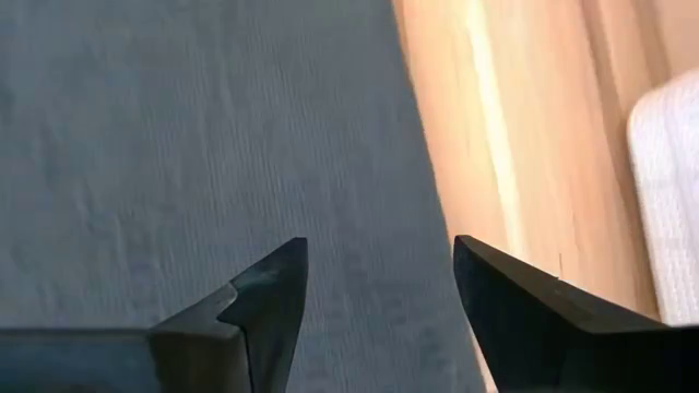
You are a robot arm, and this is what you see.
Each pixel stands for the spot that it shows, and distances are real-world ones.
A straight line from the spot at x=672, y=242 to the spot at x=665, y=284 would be 2 cm long.
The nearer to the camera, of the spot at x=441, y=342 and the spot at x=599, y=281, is the spot at x=441, y=342.
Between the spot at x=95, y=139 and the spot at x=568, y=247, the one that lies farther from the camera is the spot at x=568, y=247.
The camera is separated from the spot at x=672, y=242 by 17 cm.
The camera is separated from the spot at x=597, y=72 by 19 cm.
